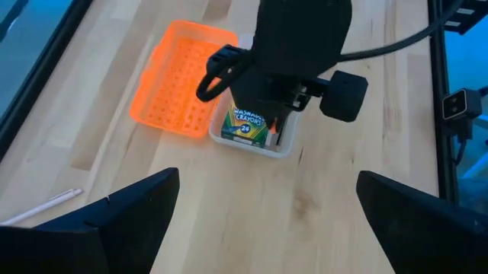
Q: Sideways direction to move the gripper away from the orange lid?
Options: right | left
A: right
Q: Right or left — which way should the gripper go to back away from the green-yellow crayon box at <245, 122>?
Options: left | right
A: right
